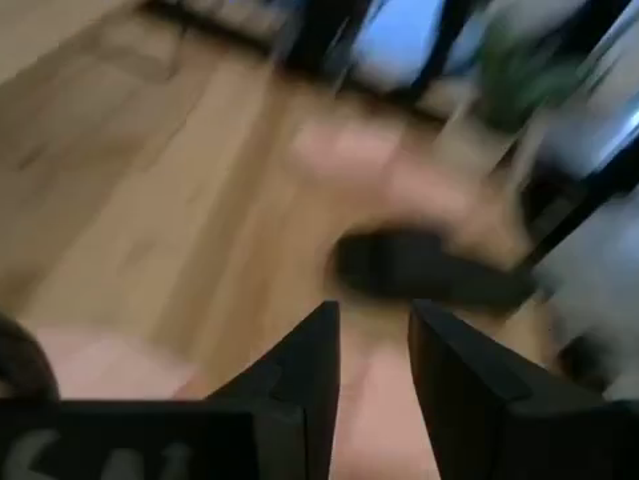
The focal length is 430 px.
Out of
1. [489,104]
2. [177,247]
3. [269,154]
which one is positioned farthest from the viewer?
[489,104]

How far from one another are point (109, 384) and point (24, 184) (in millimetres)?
242

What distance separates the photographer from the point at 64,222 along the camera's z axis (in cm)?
38.9

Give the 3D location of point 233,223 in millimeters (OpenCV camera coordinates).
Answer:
(-89, -17, 452)

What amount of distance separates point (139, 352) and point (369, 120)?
0.530 meters

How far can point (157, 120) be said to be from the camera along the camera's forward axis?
1.717 feet

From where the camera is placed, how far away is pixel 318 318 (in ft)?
0.306

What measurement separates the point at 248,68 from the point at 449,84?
0.346 metres

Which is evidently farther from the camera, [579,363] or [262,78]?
[262,78]

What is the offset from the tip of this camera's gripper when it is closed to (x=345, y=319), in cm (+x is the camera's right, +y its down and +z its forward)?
(1.0, 5.6, 30.6)

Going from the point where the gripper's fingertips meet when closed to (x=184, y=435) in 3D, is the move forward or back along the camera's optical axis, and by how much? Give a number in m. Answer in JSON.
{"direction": "back", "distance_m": 0.074}

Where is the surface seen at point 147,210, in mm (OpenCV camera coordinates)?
(-168, -29, 428)

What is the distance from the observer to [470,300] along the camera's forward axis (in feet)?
1.521

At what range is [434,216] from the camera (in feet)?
1.859

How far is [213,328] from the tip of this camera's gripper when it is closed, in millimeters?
283

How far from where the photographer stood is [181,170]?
0.479 metres

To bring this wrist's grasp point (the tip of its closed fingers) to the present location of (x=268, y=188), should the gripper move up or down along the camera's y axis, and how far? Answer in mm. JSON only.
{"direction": "up", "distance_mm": 79}

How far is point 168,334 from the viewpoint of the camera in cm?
35.1

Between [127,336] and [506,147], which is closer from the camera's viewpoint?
[127,336]

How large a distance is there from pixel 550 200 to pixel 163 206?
2.110 feet

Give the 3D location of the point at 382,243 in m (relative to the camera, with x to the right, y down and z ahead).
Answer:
(0.069, 0.004, 0.466)

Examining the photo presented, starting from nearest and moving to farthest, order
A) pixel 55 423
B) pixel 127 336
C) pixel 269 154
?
pixel 55 423 < pixel 127 336 < pixel 269 154

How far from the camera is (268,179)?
516 mm

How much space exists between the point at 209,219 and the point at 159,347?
0.147 m

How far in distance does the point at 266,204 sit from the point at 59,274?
211 mm

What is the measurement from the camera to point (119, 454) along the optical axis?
36 mm

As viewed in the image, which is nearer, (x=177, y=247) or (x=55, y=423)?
(x=55, y=423)
